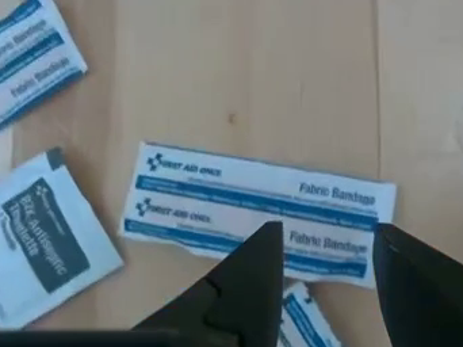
Q: Measure the gap from the fingertips to the white-and-blue strip packet at 248,195. Tell me briefly.
A: 4.4cm.
